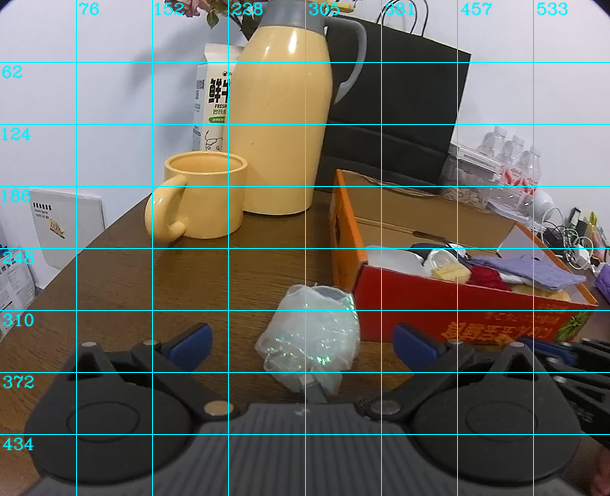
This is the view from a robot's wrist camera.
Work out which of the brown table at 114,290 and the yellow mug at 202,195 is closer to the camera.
The brown table
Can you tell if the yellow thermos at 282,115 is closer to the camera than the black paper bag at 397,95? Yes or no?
Yes
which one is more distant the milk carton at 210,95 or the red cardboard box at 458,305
The milk carton
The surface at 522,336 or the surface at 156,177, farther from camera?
The surface at 156,177
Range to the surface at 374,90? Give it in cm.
41.2 centimeters
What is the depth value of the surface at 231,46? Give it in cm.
35.5 centimeters
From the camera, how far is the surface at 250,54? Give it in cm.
27.8 centimeters
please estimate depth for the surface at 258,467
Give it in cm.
4.1 centimeters
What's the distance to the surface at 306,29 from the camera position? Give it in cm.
27.0 centimeters
